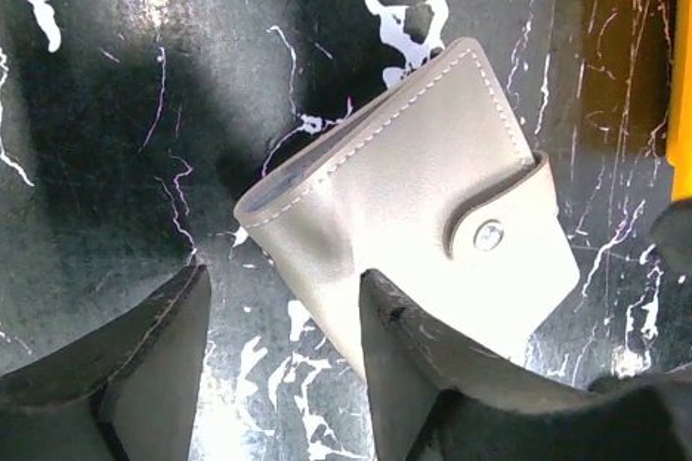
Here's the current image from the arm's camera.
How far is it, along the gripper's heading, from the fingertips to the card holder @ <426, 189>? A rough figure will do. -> 1in along the approach axis.
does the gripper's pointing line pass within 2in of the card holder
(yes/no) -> yes
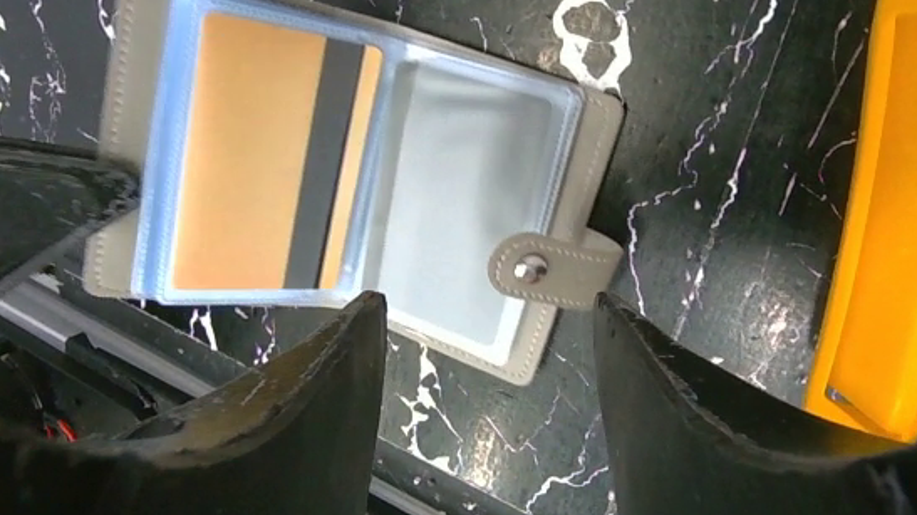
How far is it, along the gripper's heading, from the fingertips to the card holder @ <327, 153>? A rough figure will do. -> 3in along the approach axis.
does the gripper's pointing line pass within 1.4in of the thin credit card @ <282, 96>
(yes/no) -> no
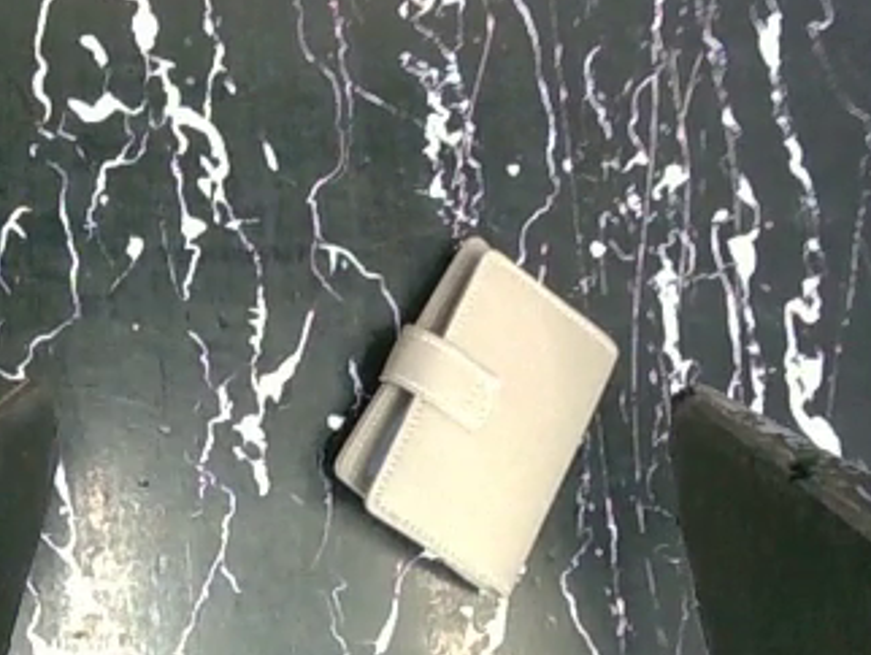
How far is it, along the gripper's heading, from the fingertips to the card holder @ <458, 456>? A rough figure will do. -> 4in along the approach axis.
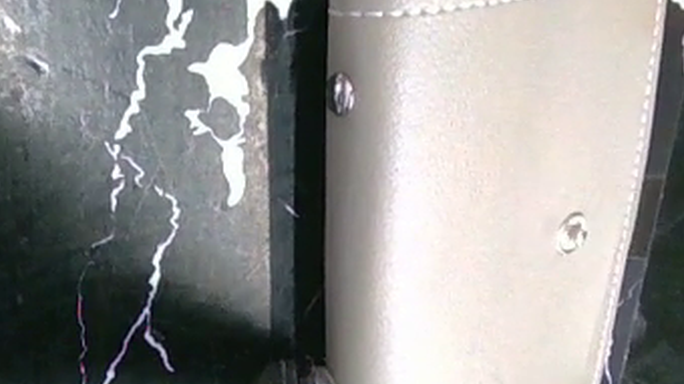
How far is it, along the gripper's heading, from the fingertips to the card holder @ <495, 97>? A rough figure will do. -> 1in along the approach axis.
